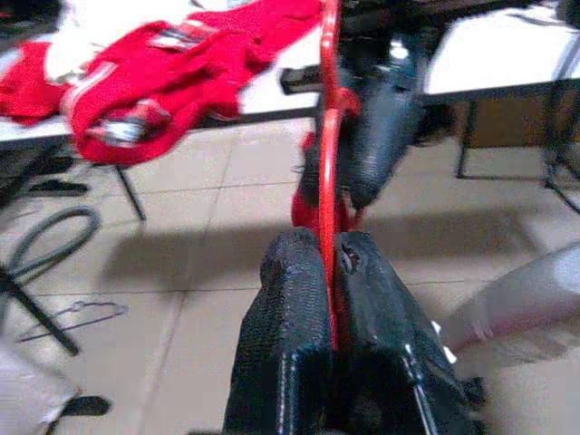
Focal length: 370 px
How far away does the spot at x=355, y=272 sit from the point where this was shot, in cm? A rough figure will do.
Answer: I'd estimate 7 cm.
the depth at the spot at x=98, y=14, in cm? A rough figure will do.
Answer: Roughly 62 cm from the viewpoint.
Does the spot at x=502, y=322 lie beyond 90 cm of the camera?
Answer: no
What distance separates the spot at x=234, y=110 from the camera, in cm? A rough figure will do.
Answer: Its depth is about 50 cm.
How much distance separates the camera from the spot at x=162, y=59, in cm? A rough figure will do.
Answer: The depth is 53 cm.
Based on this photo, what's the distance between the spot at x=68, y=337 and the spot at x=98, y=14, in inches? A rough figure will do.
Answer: About 33 in.
